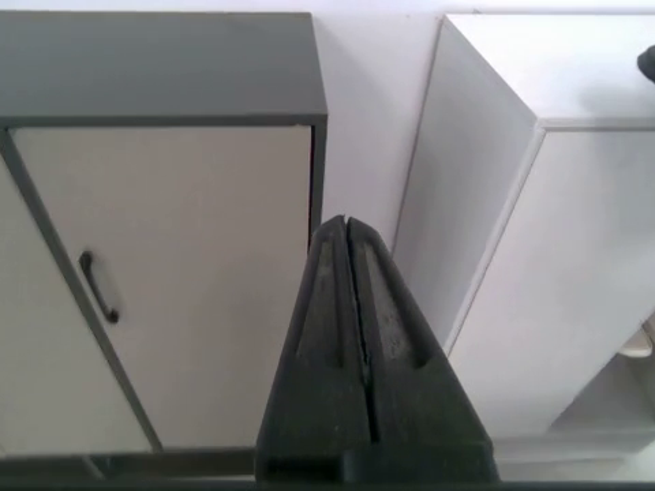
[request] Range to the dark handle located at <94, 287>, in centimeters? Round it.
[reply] 40 centimeters
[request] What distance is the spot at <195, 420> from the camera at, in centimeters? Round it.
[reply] 61 centimeters
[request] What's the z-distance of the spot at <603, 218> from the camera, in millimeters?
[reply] 391 millimeters
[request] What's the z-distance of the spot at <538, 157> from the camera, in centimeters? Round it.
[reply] 34 centimeters
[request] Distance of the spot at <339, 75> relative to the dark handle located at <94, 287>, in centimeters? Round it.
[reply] 36 centimeters
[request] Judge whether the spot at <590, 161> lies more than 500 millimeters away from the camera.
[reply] no
